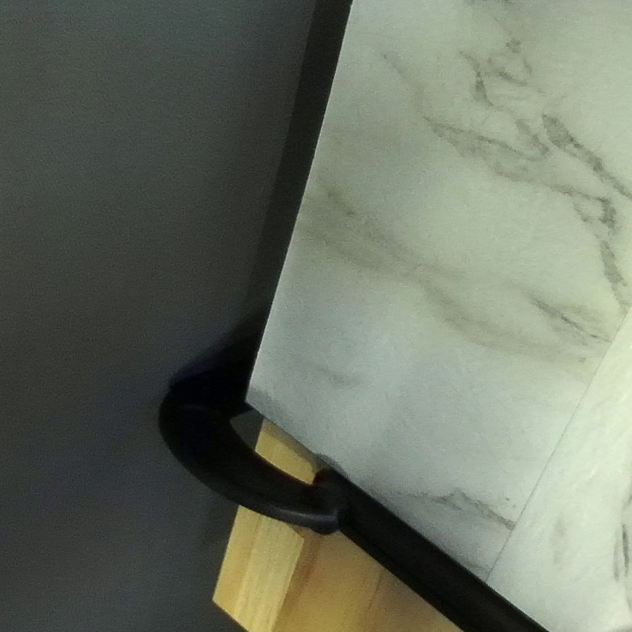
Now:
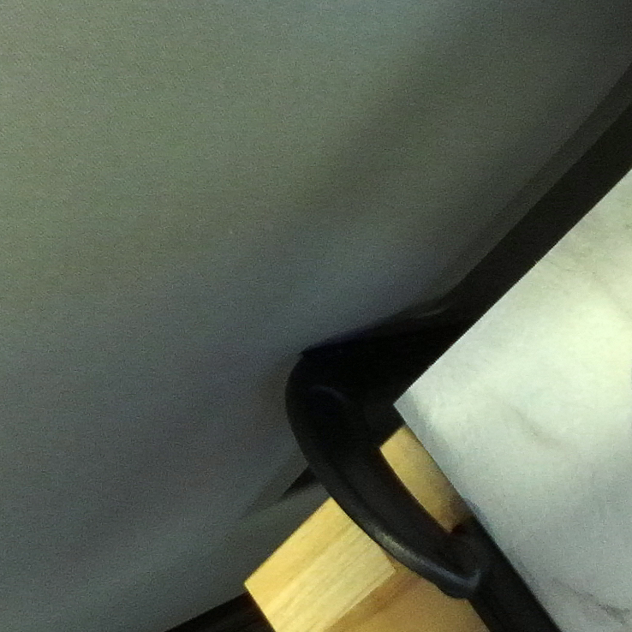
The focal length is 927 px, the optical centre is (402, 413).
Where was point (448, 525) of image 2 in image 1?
[310, 480]
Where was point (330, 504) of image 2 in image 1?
[242, 505]
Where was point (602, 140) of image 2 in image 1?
[289, 139]
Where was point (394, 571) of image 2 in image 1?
[302, 540]
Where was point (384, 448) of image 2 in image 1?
[256, 446]
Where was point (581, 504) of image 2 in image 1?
[389, 423]
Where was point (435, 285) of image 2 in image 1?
[241, 296]
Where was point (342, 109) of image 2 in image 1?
[27, 177]
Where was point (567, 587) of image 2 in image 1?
[409, 495]
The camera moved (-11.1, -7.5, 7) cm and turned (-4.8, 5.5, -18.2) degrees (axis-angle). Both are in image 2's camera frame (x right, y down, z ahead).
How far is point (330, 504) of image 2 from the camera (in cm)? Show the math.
In image 1: (242, 505)
Lens distortion: small
Corrected for the turn = (242, 505) rotated by (4.8, -5.5, 18.2) degrees = (141, 360)
Disparity in x = 141 - 330 = -189 px
Pixels from centre = 141 - 402 = -261 px
Depth = (focal length · move right - pixels from centre · move ahead) / disparity = (927 · (-11.1) - (-261) · 7) / (-189) = (-10289.7 - (-1827)) / (-189) = -8462.7 / (-189) = 44.8 cm
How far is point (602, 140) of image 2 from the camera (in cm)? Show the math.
In image 1: (289, 139)
Lens distortion: small
Corrected for the turn = (289, 139) rotated by (4.8, -5.5, 18.2) degrees = (302, 12)
Disparity in x = 302 - 602 = -300 px
Pixels from centre = 302 - 402 = -100 px
Depth = (focal length · move right - pixels from centre · move ahead) / disparity = (927 · (-11.1) - (-100) · 7) / (-300) = (-10289.7 - (-700)) / (-300) = -9589.7 / (-300) = 32.0 cm
